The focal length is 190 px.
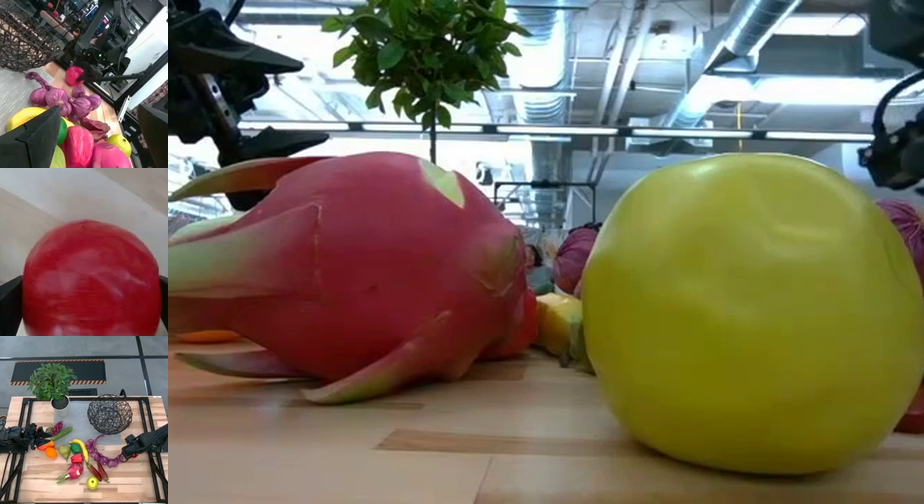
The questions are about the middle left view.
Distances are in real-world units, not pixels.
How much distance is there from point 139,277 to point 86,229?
0.104ft

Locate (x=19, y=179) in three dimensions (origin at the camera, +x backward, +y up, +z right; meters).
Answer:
(-0.122, 0.049, -0.044)

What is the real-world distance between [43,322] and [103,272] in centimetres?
3.4

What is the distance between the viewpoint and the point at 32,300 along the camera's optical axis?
0.081 m

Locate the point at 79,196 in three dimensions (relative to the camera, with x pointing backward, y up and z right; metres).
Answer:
(-0.130, 0.039, -0.003)

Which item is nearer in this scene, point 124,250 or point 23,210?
point 124,250

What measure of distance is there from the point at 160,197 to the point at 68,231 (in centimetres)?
8.4

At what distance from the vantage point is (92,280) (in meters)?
0.078

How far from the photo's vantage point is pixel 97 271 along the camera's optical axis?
7.9 centimetres

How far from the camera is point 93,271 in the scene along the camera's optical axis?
0.078 meters

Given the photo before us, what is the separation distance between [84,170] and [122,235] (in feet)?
0.203

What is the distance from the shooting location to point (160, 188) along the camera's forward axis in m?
0.133

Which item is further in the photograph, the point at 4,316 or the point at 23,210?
the point at 23,210

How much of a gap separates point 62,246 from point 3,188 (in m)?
0.074

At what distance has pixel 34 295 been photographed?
0.265 feet

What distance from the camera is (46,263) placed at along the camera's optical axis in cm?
8.0

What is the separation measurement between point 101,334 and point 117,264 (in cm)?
3.0

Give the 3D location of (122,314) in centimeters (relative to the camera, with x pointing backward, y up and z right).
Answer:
(-7.9, -2.6, 1.6)

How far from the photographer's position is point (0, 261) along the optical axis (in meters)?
0.140

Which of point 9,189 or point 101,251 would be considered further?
point 9,189

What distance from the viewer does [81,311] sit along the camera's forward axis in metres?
0.078
